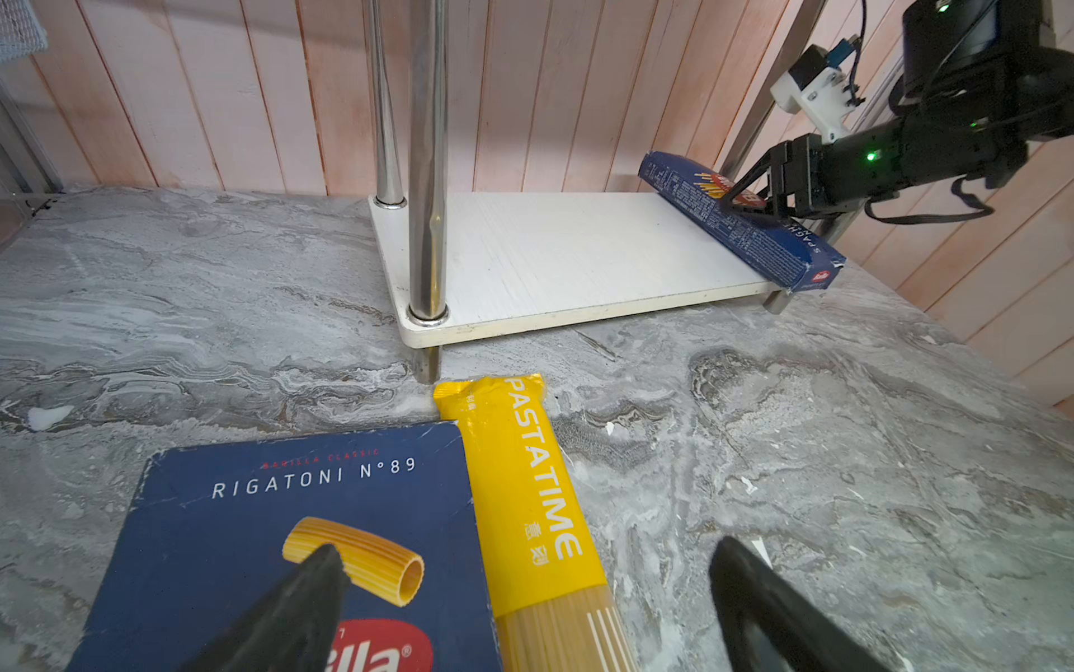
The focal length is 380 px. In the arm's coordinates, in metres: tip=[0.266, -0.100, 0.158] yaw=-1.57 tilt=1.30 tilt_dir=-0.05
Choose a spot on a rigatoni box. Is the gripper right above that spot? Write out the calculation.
Rigatoni box: pixel (232, 524)
Going straight down, the gripper lands at: (489, 644)
Offset right in the picture ≈ -0.113 m
Offset up in the picture ≈ 0.038 m
Picture right, in the arm's axes = (cos(yaw), sin(yaw)) = (cos(-1.57), sin(-1.57)) = (0.001, -1.000)
Picture up, in the arm's axes = (-sin(yaw), cos(yaw)) = (1.000, 0.001)
Move = offset right · picture right + offset up · picture up = -0.113 · (0.001, -1.000) + 0.038 · (1.000, 0.001) = (0.038, 0.113) m
Target = tip + move = (0.266, -0.100) + (0.038, 0.113) = (0.304, 0.013) m
Distance to move = √(0.038² + 0.113²) = 0.119 m
Lined up (within 0.02 m)? 0.119 ≥ 0.02, so no
